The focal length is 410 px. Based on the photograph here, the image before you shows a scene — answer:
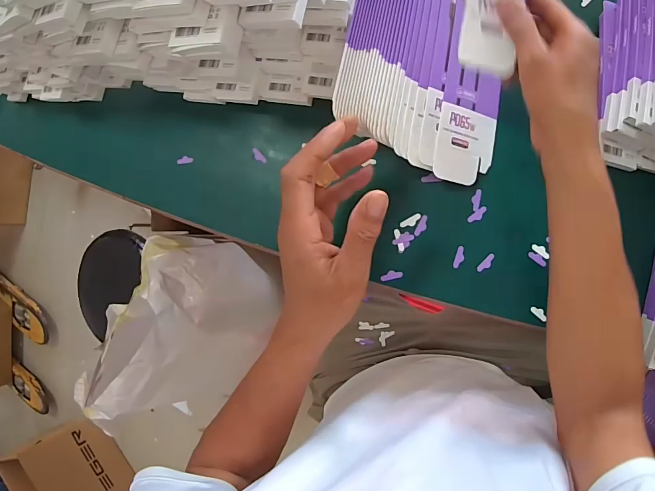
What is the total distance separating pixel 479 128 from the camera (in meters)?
0.369

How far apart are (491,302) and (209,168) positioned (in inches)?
13.30

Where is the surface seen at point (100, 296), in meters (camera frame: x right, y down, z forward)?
(-0.541, 0.132, 0.857)

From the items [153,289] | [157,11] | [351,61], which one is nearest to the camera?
[157,11]

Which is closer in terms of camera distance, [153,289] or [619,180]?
[619,180]

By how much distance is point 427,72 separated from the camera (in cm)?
35.1

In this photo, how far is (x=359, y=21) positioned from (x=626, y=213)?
34.9 centimetres

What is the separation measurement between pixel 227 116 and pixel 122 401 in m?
0.447

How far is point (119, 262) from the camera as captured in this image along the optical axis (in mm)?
838

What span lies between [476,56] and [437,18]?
0.089m

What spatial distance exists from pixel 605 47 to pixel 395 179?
0.288 m

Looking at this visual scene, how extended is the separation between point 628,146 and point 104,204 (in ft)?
4.966

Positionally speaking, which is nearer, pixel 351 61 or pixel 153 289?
pixel 351 61

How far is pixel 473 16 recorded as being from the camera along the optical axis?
286 millimetres

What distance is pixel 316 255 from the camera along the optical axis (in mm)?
302

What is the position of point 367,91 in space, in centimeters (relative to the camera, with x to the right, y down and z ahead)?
(3.5, -13.7, 34.4)

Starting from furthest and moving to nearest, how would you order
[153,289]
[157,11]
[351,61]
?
[153,289]
[351,61]
[157,11]

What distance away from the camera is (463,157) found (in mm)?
368

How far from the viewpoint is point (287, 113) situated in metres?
0.423

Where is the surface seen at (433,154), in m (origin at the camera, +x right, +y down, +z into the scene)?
(0.097, -0.083, 0.360)

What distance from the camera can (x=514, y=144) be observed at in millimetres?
368

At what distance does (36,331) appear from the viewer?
1.434 metres

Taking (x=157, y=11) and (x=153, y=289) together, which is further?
(x=153, y=289)
